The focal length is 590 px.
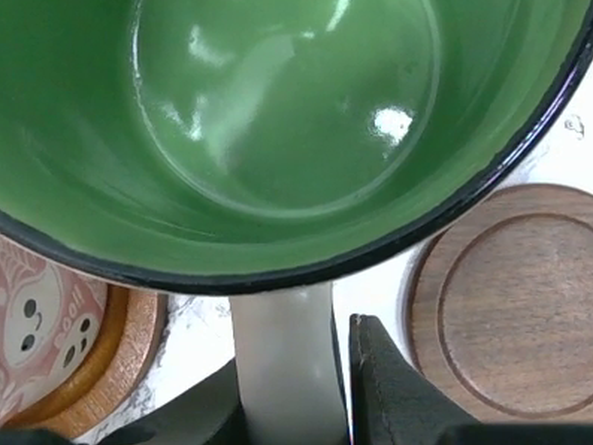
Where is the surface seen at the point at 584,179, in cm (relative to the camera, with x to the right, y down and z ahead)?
(9.9, -1.5, 19.3)

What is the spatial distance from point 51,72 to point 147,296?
88mm

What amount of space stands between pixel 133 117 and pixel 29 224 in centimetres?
8.6

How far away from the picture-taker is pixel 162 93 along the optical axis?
0.539 ft

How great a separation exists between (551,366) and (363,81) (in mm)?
113

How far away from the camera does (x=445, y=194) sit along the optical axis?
0.071 meters

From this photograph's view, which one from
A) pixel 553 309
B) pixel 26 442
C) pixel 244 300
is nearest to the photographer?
pixel 26 442

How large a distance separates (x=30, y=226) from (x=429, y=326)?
0.470ft

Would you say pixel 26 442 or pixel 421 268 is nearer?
pixel 26 442

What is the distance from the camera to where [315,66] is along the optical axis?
167 millimetres

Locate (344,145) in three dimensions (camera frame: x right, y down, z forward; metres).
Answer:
(0.014, -0.022, 0.166)

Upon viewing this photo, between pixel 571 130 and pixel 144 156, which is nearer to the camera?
pixel 144 156

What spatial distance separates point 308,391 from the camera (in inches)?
3.56

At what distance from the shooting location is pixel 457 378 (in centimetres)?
19.1

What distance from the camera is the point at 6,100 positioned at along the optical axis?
103 millimetres

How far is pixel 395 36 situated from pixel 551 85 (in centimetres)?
10.2

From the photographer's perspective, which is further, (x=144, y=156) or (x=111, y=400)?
(x=111, y=400)

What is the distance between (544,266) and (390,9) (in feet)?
0.316

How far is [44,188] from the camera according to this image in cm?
9.1

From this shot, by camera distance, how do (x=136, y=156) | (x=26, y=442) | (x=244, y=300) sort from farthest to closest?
(x=136, y=156)
(x=244, y=300)
(x=26, y=442)

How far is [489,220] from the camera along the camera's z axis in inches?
7.46

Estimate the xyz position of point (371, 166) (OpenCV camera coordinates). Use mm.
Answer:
(21, -16, 166)

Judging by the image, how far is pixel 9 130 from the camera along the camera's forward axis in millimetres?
99
